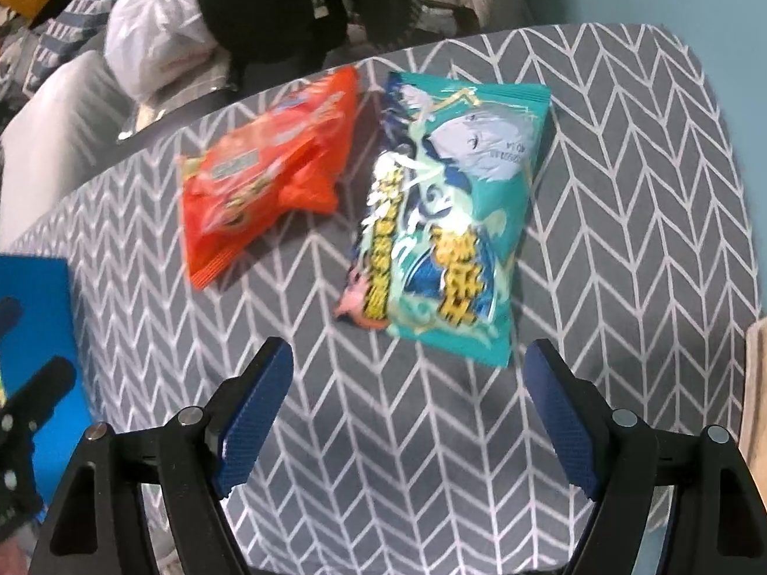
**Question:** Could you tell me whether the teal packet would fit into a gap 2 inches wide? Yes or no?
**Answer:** no

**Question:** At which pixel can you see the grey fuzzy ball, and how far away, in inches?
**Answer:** I don't see any grey fuzzy ball in this image.

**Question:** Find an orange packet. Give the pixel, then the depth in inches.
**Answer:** 266,177, 6.8 inches

